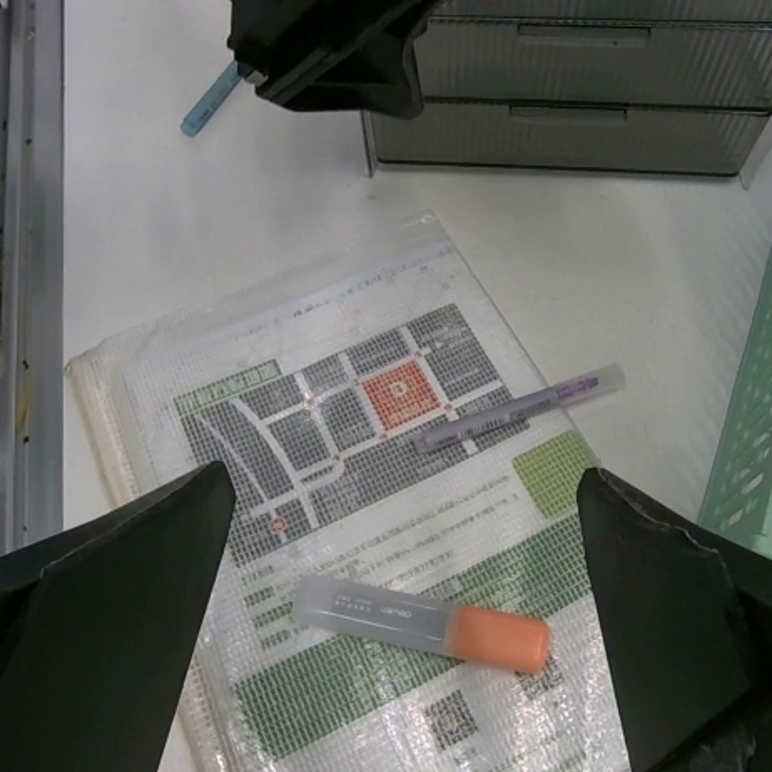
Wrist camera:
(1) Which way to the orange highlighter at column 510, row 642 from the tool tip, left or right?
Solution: right
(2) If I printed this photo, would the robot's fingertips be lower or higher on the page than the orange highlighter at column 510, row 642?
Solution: higher
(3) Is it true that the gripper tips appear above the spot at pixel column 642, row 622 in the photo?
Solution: yes
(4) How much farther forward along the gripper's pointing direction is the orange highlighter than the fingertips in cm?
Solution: 2.2 cm
